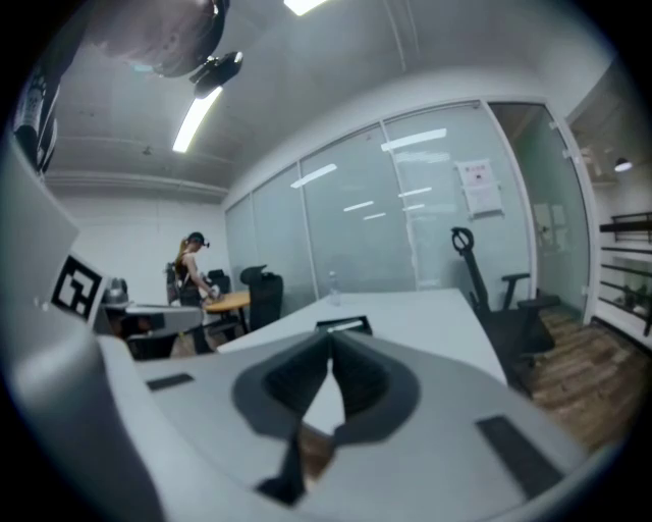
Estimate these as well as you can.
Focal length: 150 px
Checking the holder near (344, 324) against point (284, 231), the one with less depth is the holder near (344, 324).
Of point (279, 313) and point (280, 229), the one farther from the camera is point (280, 229).
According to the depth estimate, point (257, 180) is 7.6 feet from the camera.
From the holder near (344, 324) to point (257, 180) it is 8.8 feet.
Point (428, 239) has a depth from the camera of 3.8 feet.
